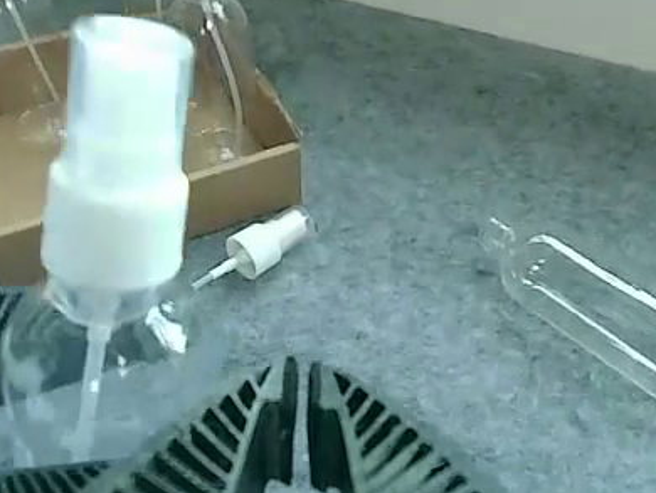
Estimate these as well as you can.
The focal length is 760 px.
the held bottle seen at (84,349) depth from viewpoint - 5.5in
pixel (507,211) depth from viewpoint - 15.7in
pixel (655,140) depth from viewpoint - 17.1in
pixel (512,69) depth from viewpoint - 19.0in
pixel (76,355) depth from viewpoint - 5.5in
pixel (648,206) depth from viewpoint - 15.7in
